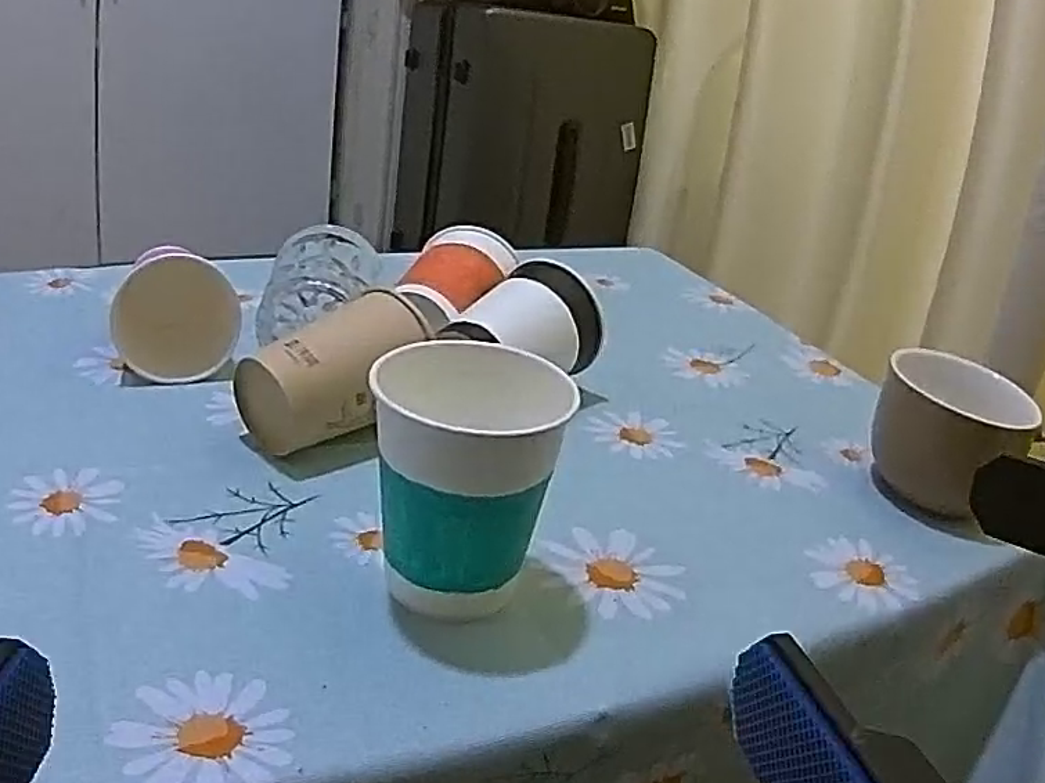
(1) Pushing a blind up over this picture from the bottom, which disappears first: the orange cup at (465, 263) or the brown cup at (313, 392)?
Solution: the brown cup
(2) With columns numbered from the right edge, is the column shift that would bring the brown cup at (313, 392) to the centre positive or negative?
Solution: negative
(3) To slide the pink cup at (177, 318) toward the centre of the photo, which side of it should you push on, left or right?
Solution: left
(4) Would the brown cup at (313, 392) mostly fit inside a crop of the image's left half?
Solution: yes
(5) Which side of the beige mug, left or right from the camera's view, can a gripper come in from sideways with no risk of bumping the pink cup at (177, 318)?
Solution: right
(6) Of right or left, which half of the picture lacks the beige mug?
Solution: left
